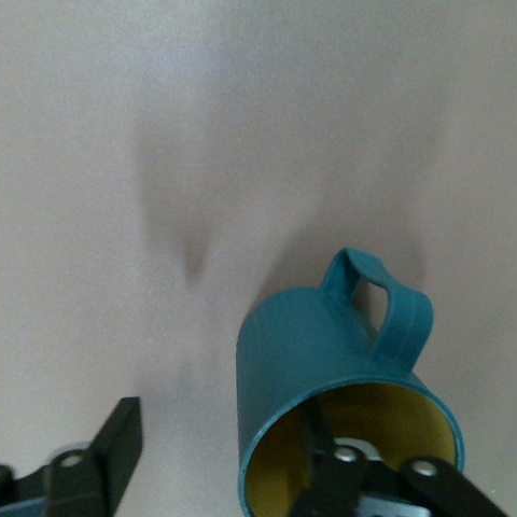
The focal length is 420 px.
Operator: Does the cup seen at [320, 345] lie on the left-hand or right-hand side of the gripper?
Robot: Right.
